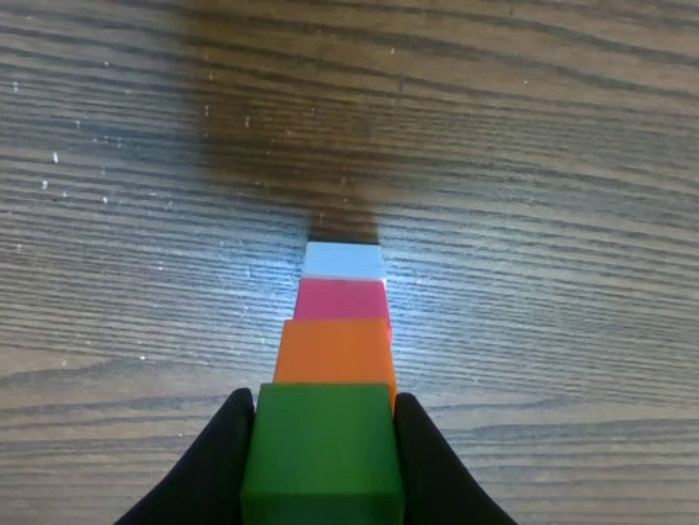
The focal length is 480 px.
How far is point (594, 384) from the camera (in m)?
0.191
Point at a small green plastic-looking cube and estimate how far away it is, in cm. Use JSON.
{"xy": [322, 479], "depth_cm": 6.9}
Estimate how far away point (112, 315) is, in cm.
18.1
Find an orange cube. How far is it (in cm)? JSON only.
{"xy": [332, 350], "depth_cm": 10.2}
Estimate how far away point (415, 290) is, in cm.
17.5
